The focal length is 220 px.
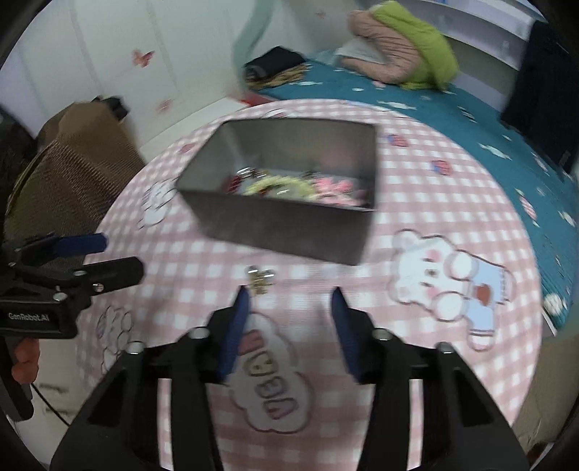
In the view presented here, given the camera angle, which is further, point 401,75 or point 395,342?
point 401,75

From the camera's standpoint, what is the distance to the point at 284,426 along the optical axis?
0.110 meters

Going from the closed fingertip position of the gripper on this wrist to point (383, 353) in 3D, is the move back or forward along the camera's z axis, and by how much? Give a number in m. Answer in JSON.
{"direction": "back", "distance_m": 0.063}

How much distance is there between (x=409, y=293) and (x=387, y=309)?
0.022 meters

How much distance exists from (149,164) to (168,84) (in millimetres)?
1027

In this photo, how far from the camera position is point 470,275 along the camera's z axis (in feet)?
0.463

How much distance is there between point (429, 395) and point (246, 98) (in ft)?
4.917

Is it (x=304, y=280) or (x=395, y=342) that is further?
(x=304, y=280)

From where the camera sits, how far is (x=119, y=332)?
0.516ft

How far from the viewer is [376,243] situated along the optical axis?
0.173 m

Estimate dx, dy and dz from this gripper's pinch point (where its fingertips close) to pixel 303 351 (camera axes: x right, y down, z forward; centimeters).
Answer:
(0.9, 4.2, 0.9)

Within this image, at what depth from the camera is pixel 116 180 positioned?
0.502m

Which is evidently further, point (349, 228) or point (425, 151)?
point (425, 151)

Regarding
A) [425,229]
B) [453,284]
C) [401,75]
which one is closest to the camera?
[453,284]

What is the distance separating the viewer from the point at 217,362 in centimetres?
6.5

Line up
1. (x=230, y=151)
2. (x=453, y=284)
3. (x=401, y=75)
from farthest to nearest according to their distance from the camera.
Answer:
(x=401, y=75) → (x=230, y=151) → (x=453, y=284)

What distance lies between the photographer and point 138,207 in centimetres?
24.6

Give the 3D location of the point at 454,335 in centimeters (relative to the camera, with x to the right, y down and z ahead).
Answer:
(12.4, 7.5, 12.1)

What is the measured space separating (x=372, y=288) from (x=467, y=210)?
137 millimetres

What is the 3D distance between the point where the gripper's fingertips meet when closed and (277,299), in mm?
35

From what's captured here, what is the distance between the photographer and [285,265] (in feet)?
0.574

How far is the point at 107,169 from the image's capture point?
0.476 m

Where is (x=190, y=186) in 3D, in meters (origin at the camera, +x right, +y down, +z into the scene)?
(-0.080, -0.040, 0.165)

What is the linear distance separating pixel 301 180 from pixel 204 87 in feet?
4.162

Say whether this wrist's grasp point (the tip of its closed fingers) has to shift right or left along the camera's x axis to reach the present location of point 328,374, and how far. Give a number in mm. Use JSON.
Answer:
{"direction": "right", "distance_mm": 25}

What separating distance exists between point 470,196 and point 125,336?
0.381m

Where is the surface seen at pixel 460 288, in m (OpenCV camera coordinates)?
(0.138, 0.042, 0.138)
